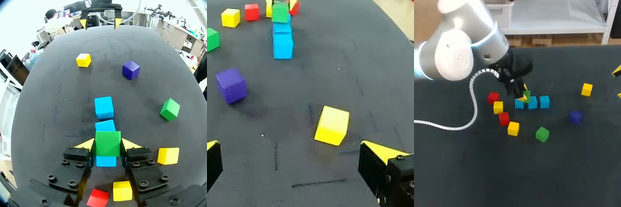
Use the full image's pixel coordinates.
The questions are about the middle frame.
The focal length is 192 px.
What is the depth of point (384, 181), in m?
0.071
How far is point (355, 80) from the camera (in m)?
0.297
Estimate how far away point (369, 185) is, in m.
0.087
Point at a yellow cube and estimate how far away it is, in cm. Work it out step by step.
Location: (332, 124)
Edges: (317, 122), (347, 130)
Size in the image = √((347 - 317)² + (130 - 122)²) = 31 px
True size ≈ 3.3 cm
Distance = focal length · true size / size in the image = 192 · 3.3 / 31 = 20.4 cm
